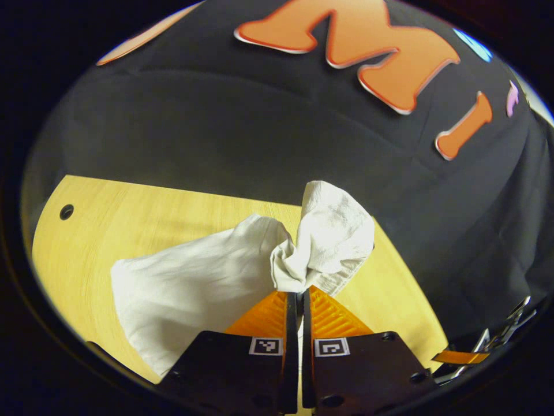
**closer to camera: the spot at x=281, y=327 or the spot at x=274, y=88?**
spot at x=281, y=327

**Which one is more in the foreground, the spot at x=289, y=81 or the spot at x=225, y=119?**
spot at x=289, y=81

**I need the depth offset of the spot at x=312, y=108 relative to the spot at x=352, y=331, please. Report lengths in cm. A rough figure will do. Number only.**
12

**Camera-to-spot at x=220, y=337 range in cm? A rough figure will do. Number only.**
6

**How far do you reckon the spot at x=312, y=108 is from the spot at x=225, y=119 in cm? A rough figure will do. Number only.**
11

